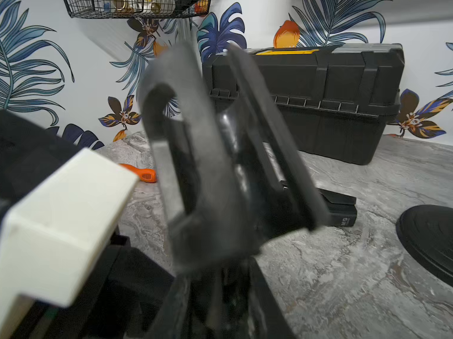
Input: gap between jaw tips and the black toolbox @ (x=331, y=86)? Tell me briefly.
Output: roughly 365 millimetres
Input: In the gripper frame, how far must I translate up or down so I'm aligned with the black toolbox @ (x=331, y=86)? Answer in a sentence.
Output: Go 36 millimetres up.
